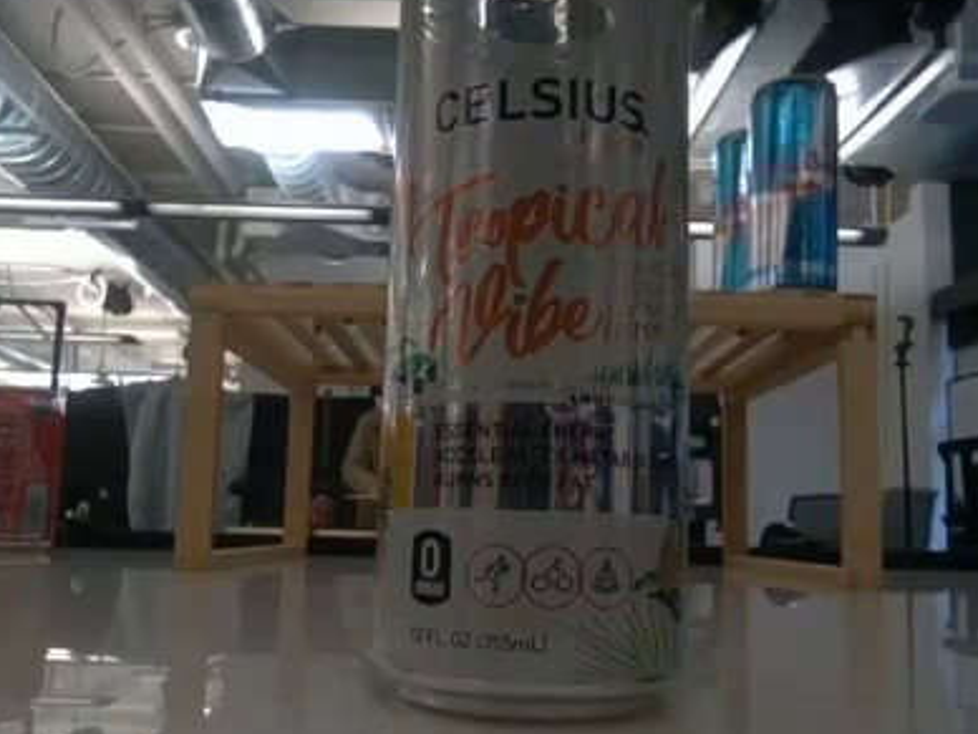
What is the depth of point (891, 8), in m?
0.498
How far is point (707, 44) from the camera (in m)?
0.506
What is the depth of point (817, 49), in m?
0.538
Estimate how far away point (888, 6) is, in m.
0.497
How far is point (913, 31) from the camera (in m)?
0.503
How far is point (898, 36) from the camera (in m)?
0.501
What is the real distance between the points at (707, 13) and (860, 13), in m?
0.098
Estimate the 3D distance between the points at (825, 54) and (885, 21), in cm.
4.1
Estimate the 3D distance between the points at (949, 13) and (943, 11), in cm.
0.5
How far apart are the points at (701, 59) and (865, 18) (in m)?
0.100
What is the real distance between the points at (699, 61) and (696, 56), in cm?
0.4
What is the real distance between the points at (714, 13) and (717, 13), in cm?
0.3
